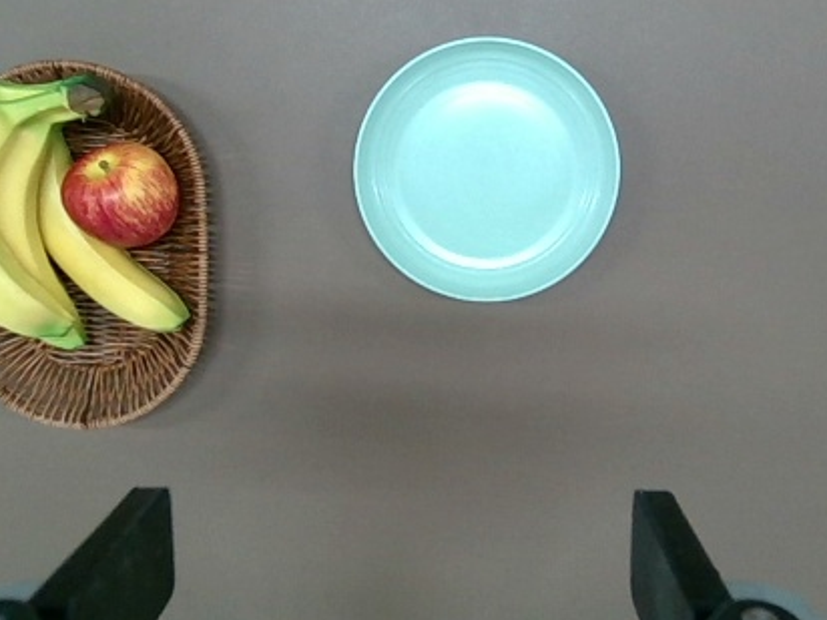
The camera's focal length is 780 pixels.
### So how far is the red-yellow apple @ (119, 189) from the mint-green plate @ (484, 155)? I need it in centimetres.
26.5 centimetres or so.

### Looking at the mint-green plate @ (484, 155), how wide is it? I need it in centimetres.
Around 19.8 centimetres across.

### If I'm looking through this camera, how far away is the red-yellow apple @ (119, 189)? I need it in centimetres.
Close to 54.2 centimetres.

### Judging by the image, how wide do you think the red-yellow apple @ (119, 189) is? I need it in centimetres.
Approximately 7.8 centimetres.

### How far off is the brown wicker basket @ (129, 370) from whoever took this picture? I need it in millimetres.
616 millimetres, roughly.

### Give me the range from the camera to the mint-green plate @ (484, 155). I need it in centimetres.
That's 59.8 centimetres.

